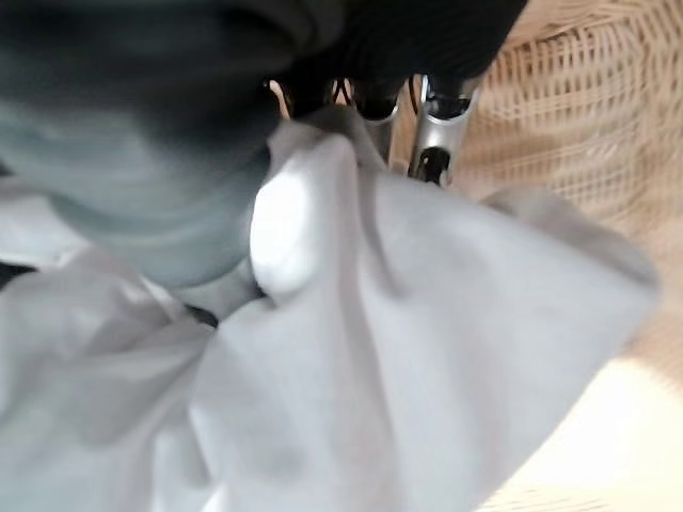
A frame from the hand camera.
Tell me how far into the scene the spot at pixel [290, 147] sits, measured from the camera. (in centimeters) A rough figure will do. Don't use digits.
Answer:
Seven centimetres
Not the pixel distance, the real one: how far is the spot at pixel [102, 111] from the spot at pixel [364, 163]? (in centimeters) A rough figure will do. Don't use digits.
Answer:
Six centimetres
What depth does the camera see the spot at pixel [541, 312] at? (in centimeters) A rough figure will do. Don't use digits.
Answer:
Nine centimetres
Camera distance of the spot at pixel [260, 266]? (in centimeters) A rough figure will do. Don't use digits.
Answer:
Eight centimetres
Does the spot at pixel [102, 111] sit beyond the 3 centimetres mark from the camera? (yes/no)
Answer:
Yes
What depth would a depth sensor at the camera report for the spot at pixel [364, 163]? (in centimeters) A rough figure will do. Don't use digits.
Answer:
Nine centimetres
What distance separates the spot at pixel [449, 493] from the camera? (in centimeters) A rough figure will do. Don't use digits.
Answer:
Eight centimetres
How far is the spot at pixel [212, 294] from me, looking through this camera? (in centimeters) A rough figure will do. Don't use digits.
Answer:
Eight centimetres
